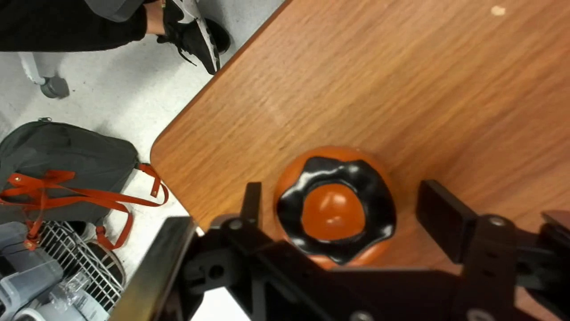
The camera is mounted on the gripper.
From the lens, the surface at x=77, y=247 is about 120 cm away.
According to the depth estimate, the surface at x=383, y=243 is 15 cm from the camera.
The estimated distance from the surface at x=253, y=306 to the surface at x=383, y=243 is 8 cm.
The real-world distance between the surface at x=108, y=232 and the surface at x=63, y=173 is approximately 38 cm.
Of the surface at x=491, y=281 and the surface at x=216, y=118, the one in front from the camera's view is the surface at x=491, y=281.
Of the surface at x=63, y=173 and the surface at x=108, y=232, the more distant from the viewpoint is the surface at x=108, y=232.
